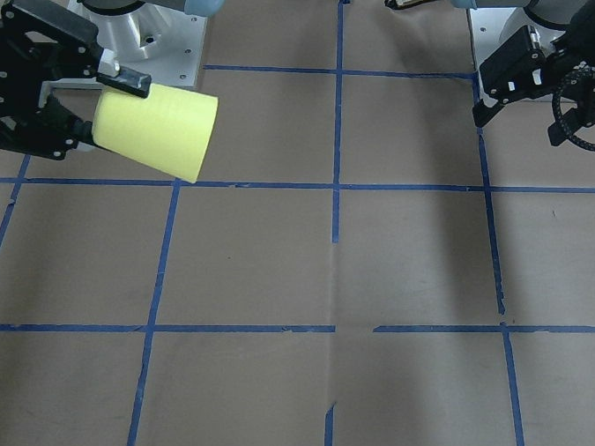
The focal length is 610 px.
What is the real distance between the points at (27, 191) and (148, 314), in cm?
29.7
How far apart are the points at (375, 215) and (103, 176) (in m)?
0.428
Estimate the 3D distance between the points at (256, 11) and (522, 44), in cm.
80.6
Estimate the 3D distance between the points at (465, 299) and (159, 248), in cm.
45.5
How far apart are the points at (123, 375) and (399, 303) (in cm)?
37.9
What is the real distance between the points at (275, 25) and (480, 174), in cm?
48.8
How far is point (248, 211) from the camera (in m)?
0.940
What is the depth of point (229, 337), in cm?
83.8
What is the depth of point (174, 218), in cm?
93.2
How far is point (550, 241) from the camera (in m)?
0.939
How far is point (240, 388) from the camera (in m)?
0.804
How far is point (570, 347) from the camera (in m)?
0.854
